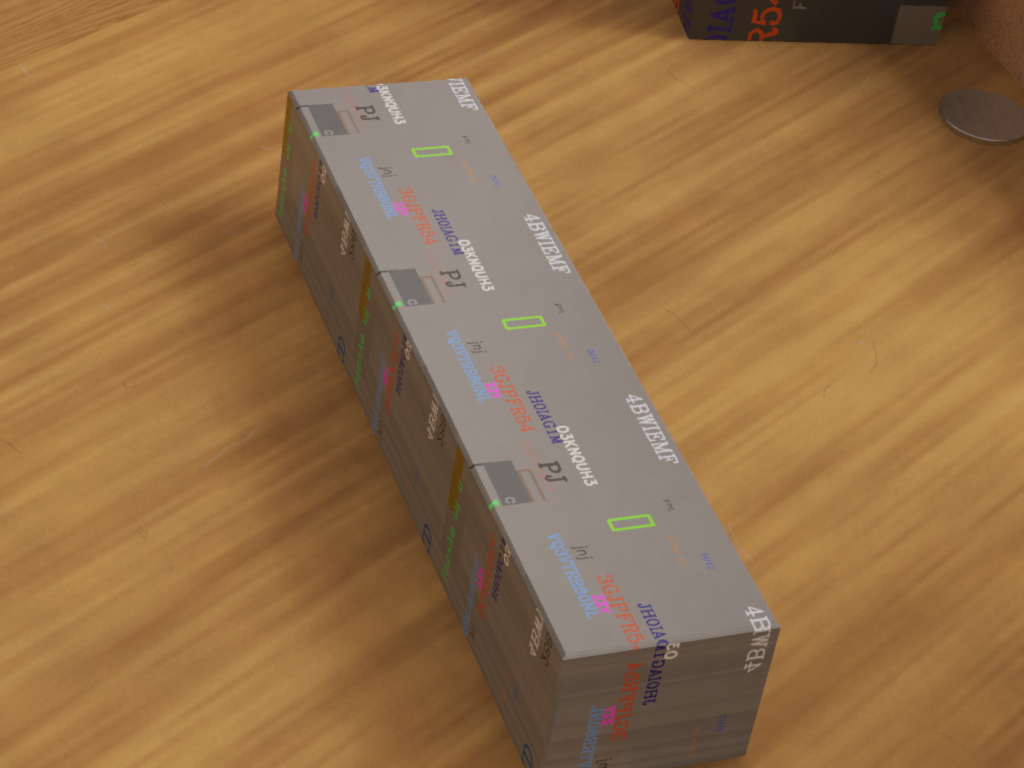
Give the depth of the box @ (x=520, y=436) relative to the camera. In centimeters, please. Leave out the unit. 56.6
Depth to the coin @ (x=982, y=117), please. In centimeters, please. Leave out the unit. 75.8
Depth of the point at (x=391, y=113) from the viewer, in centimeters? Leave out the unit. 65.3
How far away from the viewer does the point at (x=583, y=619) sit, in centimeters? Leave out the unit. 52.6
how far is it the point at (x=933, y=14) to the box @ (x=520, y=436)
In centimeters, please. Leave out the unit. 27.1
